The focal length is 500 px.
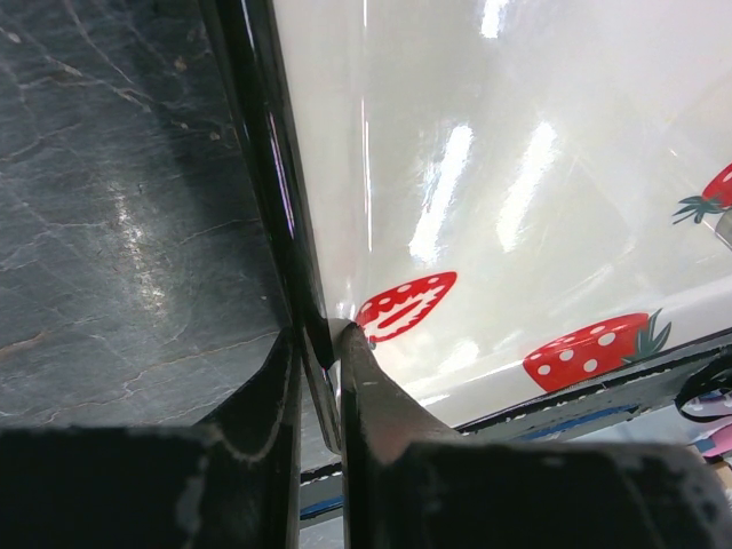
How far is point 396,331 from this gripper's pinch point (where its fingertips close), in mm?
30

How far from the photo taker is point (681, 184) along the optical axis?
15.7 cm

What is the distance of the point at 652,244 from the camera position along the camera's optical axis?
0.604ft

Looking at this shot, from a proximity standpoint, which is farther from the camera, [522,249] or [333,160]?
[522,249]

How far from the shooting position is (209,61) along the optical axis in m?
0.077

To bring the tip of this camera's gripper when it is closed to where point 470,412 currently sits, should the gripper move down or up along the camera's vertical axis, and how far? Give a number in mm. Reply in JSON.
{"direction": "down", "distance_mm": 54}

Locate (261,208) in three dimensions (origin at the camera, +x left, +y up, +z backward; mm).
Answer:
(22, 14, -104)

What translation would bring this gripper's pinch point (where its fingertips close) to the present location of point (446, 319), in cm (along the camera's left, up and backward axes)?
(-4.1, 0.3, -2.6)

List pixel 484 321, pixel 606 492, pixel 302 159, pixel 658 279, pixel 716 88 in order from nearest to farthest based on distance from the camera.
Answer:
1. pixel 606 492
2. pixel 302 159
3. pixel 716 88
4. pixel 484 321
5. pixel 658 279

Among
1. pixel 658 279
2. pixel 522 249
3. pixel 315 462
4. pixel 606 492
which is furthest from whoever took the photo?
pixel 315 462

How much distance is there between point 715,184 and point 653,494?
0.165m

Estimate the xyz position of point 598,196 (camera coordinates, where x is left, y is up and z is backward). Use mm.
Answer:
(-67, 23, -148)

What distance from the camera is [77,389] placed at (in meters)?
0.135

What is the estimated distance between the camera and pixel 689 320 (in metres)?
0.267

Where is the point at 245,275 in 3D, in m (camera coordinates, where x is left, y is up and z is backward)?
(0.030, 0.000, -0.121)

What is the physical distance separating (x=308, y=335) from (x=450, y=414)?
5.89 inches

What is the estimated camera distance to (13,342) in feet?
0.364

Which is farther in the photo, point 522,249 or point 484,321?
point 484,321

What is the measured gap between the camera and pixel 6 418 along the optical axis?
0.134 m

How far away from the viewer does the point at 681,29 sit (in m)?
0.106

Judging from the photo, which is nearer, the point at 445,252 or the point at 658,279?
the point at 445,252

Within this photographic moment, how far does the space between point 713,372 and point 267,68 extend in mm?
440

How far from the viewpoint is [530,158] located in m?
0.122

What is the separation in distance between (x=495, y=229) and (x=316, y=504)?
0.267 metres

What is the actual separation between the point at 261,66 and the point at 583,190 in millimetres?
101

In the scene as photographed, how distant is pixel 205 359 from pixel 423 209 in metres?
0.078

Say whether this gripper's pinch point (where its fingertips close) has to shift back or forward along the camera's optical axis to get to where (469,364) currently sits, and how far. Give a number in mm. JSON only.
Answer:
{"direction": "forward", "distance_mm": 67}
